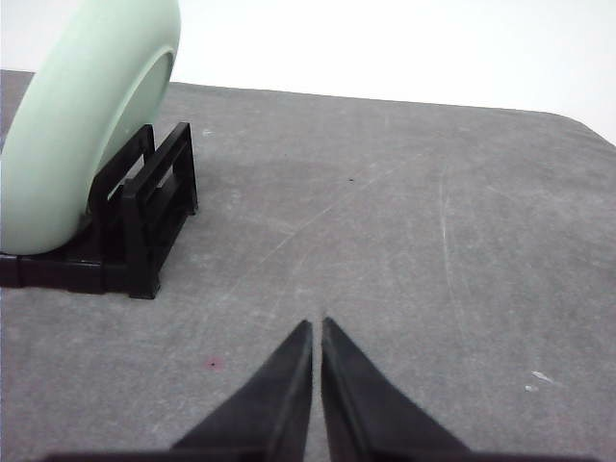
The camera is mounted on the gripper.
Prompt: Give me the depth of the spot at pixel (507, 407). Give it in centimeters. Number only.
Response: 24.0

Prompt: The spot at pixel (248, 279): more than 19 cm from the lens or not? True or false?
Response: True.

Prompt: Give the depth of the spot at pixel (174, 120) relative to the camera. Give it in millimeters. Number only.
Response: 551

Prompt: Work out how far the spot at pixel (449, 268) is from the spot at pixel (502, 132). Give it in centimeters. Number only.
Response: 36.3

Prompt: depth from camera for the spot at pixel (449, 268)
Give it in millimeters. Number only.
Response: 341

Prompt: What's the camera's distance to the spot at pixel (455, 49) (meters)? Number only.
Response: 0.648

